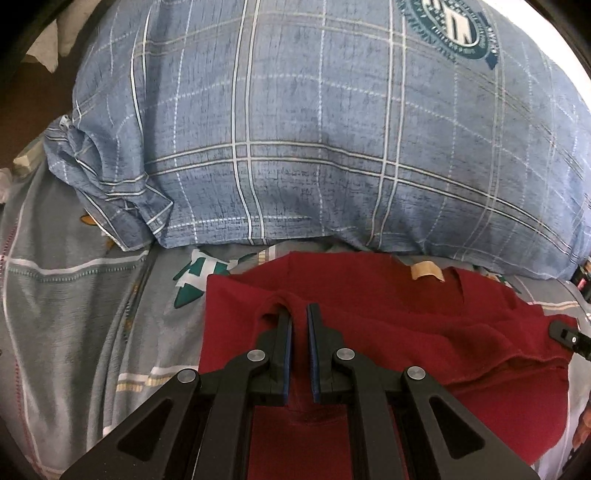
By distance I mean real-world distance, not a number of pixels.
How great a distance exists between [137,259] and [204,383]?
0.221m

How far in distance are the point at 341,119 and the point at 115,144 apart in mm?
253

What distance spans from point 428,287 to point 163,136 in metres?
0.333

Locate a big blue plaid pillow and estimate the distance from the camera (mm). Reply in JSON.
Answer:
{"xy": [314, 129], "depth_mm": 204}

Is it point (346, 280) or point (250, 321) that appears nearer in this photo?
point (250, 321)

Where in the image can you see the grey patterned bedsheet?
(74, 288)

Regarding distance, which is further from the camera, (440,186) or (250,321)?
(440,186)

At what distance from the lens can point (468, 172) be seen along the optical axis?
0.214m

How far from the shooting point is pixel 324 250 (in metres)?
0.254

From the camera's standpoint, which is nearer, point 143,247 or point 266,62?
point 266,62

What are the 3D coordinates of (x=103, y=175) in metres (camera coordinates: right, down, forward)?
(-0.224, -0.084, 0.191)

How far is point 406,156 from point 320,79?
116mm

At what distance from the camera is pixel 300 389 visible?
10.7cm

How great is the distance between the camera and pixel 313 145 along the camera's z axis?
210 millimetres

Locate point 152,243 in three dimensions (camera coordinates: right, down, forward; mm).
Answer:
(-181, -5, 254)

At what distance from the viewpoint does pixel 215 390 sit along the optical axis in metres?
0.065

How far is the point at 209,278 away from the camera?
0.607 ft

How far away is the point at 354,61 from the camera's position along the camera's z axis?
174 mm

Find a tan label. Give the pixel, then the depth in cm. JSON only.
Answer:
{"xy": [427, 271], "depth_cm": 23.1}

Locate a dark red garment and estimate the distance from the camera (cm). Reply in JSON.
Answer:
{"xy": [406, 318], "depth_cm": 18.2}

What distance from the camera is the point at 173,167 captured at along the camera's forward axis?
222 mm
